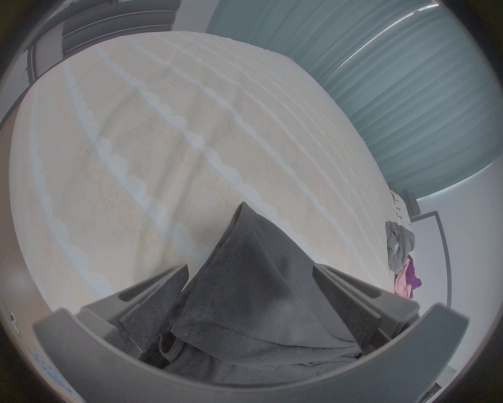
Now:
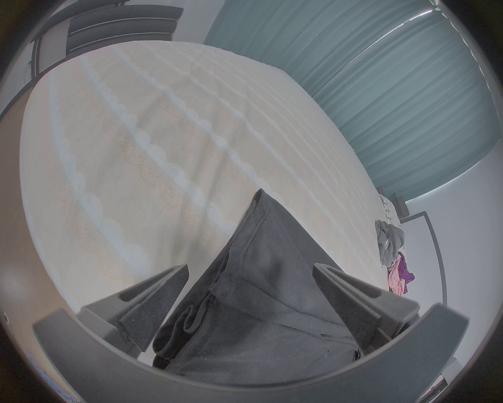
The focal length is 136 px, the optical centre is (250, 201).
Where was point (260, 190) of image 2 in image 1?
[241, 205]
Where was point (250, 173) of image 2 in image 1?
[233, 179]
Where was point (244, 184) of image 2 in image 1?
[223, 195]
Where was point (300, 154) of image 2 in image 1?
[303, 149]
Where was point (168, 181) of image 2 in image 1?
[127, 200]
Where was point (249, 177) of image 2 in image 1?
[230, 185]
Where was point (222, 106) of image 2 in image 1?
[204, 96]
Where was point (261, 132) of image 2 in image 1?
[254, 124]
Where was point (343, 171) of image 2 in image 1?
[353, 167]
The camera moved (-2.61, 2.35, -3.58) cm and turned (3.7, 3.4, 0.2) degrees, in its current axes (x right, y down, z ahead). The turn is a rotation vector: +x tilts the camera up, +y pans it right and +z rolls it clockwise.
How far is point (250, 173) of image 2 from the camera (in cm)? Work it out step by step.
In image 1: (233, 179)
Lens distortion: small
Corrected for the turn = (233, 179) rotated by (-3.7, -3.4, -0.2) degrees = (225, 188)
Disparity in x = 225 - 250 = -25 px
Pixels from centre = 225 - 250 = -25 px
Depth = (focal length · move right - pixels from centre · move ahead) / disparity = (136 · (-2.61) - (-25) · (-3.58)) / (-25) = (-354.96 - 89.5) / (-25) = -444.46 / (-25) = 17.8 cm
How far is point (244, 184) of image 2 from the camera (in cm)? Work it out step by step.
In image 1: (223, 195)
Lens distortion: small
Corrected for the turn = (223, 195) rotated by (-3.7, -3.4, -0.2) degrees = (215, 204)
Disparity in x = 215 - 244 = -29 px
Pixels from centre = 215 - 250 = -35 px
Depth = (focal length · move right - pixels from centre · move ahead) / disparity = (136 · (-2.61) - (-35) · (-3.58)) / (-29) = (-354.96 - 125.3) / (-29) = -480.26 / (-29) = 16.6 cm
